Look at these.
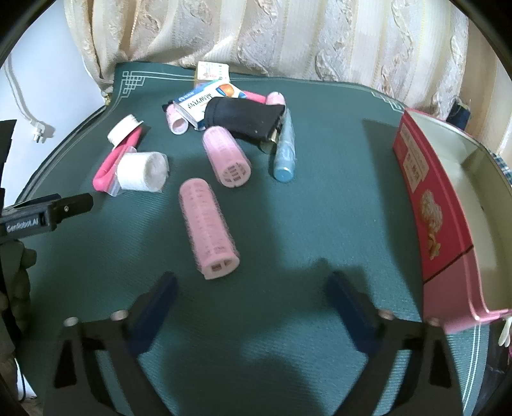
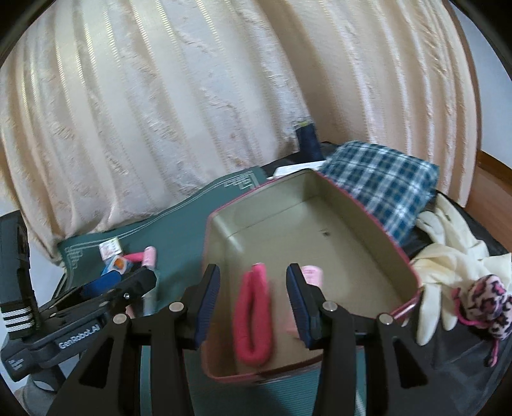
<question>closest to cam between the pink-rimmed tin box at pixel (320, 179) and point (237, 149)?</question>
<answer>the pink-rimmed tin box at pixel (320, 179)</answer>
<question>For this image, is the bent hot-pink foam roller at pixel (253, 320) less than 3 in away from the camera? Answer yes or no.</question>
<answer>no</answer>
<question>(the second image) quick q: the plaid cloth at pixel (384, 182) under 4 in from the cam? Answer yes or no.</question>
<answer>no</answer>
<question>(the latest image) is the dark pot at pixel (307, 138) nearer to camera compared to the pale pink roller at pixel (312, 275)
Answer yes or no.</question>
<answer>no</answer>
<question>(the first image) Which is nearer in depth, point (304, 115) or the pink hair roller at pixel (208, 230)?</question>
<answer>the pink hair roller at pixel (208, 230)</answer>
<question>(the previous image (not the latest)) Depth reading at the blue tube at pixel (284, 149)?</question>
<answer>6.5 in</answer>
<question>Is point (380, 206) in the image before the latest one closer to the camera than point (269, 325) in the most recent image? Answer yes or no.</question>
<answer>yes</answer>
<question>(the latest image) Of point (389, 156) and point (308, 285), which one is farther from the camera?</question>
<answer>point (389, 156)</answer>
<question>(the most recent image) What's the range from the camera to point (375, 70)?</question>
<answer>14.6 in</answer>
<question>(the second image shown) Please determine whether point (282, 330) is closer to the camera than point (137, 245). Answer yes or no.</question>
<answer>yes</answer>
